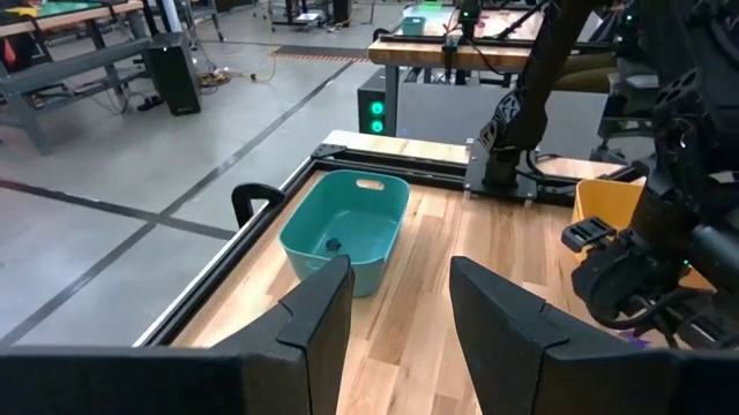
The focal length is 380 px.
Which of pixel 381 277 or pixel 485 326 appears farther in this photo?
pixel 381 277

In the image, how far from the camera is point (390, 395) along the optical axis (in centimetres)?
40.0

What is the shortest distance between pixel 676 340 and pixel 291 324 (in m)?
0.454

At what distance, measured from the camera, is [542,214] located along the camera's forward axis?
0.646 meters

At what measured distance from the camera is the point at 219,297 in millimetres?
517

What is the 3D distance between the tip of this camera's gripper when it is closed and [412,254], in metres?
0.473

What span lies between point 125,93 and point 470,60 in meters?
3.434

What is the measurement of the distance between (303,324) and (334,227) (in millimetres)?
561

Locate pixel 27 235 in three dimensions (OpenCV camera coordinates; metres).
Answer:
(-1.891, 0.139, 2.031)

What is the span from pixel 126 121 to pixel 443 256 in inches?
143.86

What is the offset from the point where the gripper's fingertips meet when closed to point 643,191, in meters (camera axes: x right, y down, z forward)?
(0.243, -0.036, 0.235)

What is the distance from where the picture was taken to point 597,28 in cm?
155.8

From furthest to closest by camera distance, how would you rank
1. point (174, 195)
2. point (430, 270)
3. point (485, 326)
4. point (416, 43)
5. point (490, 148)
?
point (174, 195)
point (416, 43)
point (490, 148)
point (430, 270)
point (485, 326)

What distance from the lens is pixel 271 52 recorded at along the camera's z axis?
4992 mm

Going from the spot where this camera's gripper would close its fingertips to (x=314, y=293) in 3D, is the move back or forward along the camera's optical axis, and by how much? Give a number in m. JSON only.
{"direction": "back", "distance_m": 0.031}

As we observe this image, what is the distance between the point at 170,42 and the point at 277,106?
101.9cm

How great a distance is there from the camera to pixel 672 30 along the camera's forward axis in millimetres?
311

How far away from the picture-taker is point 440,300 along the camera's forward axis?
0.503 meters

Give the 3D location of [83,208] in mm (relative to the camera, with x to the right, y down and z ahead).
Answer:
(-1739, -14, 2235)

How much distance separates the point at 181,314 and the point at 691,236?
551mm

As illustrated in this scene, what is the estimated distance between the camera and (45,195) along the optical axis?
236.9 centimetres

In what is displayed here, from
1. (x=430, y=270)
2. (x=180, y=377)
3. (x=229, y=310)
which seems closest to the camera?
(x=180, y=377)

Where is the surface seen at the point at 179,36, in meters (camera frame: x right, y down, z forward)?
(-1.706, -1.548, 3.290)

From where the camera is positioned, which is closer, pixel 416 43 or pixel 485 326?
pixel 485 326

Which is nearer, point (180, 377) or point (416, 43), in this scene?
point (180, 377)

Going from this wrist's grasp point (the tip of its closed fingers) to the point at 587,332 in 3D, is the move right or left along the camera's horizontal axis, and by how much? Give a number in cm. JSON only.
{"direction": "right", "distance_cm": 2.7}

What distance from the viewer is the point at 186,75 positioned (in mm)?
3247
